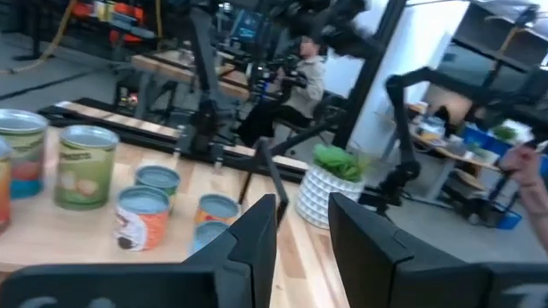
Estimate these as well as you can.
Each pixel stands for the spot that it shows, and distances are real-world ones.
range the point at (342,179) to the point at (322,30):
29.8 centimeters
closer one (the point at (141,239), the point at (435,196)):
the point at (141,239)
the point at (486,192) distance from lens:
378.9 centimeters
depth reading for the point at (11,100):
227.2 centimeters
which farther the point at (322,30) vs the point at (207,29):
the point at (207,29)
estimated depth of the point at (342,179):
61.3 centimeters
